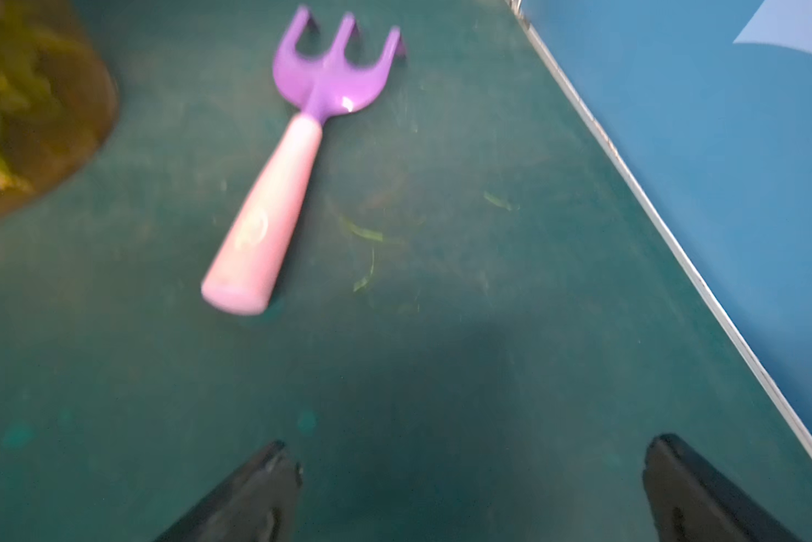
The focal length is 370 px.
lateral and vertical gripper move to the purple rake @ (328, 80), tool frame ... 8.8cm to the left, 7.7cm up
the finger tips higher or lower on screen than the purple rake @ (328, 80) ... lower
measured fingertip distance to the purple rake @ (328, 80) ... 23.1cm
